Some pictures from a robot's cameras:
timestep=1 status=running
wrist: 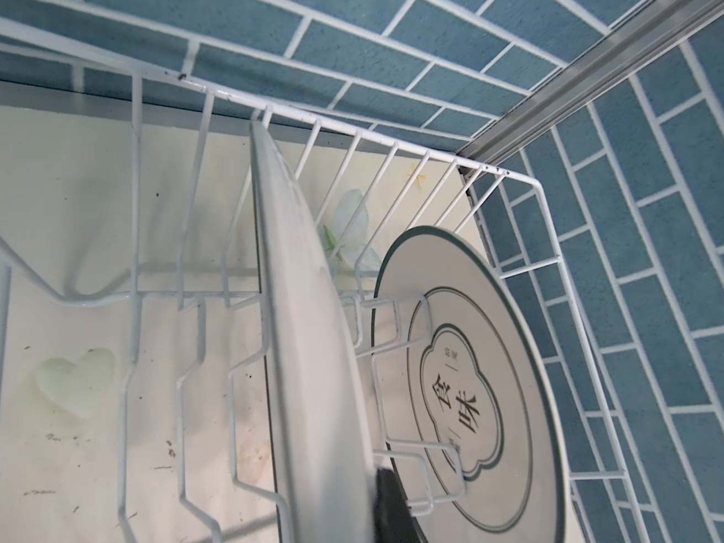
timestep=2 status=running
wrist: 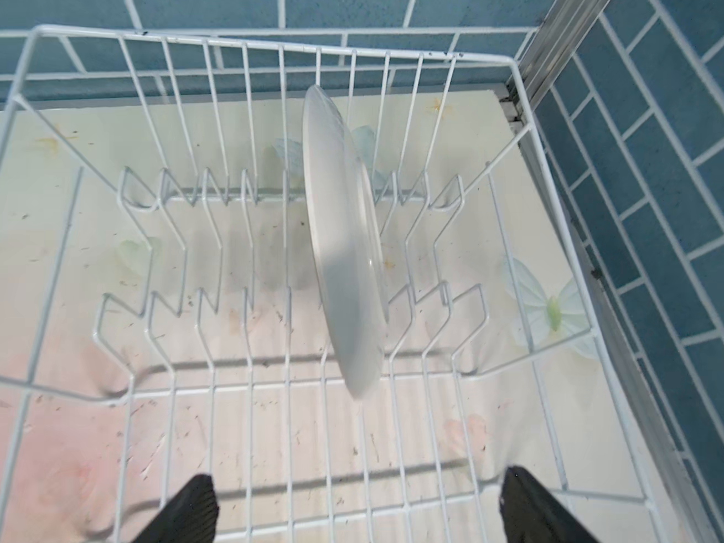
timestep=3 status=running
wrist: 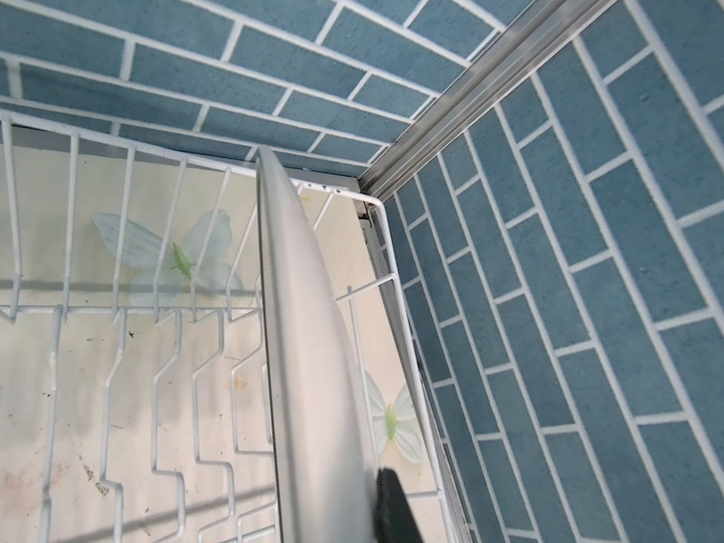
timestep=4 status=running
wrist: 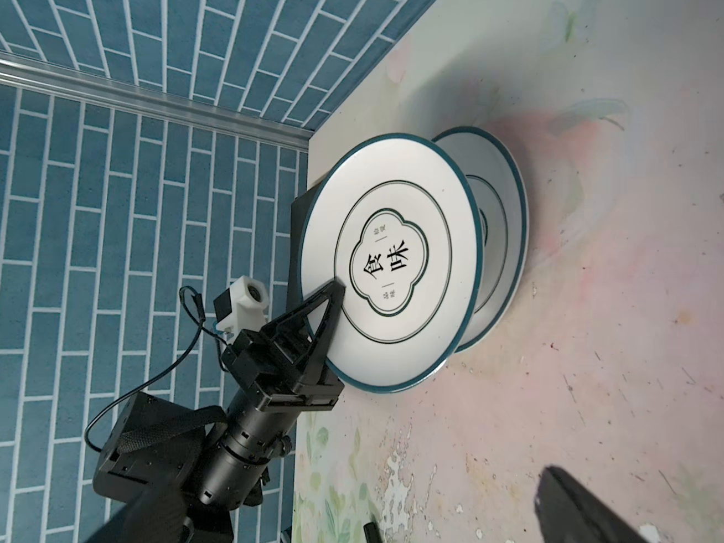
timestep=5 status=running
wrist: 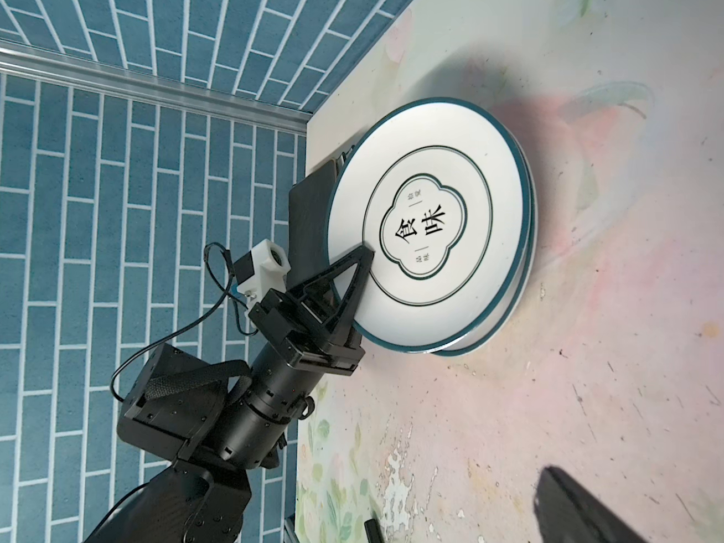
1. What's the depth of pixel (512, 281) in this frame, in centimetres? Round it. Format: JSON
{"answer_cm": 23}
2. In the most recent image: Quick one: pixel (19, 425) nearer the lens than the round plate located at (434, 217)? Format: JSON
{"answer": false}
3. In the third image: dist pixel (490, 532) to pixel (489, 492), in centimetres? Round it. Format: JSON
{"answer_cm": 4}
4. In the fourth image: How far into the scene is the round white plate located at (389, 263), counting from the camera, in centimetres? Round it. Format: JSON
{"answer_cm": 28}
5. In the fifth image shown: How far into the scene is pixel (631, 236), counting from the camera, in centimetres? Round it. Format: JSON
{"answer_cm": 20}
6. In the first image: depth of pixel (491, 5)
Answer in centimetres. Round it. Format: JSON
{"answer_cm": 29}
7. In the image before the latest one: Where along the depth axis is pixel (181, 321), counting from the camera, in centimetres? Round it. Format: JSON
{"answer_cm": 66}
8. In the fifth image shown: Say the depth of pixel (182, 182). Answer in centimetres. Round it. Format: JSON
{"answer_cm": 66}
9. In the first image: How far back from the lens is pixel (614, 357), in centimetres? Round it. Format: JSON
{"answer_cm": 41}
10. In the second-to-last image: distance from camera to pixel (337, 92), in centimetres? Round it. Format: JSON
{"answer_cm": 62}
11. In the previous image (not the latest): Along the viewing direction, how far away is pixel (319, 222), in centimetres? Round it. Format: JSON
{"answer_cm": 32}
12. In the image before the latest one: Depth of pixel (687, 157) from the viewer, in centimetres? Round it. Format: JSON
{"answer_cm": 19}
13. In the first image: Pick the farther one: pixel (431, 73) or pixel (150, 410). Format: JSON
{"answer": "pixel (431, 73)"}
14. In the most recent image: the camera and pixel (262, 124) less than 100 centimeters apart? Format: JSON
{"answer": true}
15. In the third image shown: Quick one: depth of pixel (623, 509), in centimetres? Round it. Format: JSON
{"answer_cm": 32}
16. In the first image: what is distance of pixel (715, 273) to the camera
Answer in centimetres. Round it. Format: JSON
{"answer_cm": 34}
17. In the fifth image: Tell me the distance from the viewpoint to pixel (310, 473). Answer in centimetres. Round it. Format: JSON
{"answer_cm": 62}
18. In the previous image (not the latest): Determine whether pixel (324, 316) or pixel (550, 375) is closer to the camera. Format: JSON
{"answer": "pixel (550, 375)"}
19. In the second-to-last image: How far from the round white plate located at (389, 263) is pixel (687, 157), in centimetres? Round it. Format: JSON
{"answer_cm": 17}
